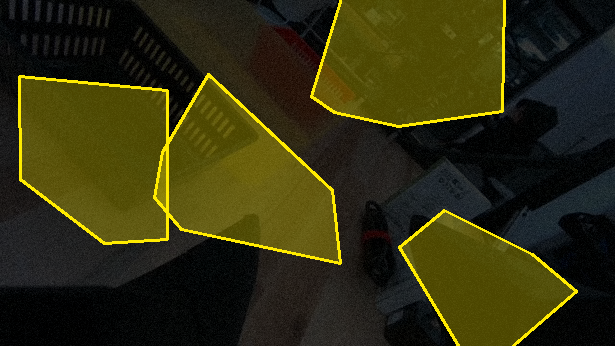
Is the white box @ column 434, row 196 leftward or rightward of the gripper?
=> Measured against the claw, the white box @ column 434, row 196 lies right.
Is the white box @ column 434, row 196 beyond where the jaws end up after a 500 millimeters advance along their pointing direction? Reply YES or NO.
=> NO
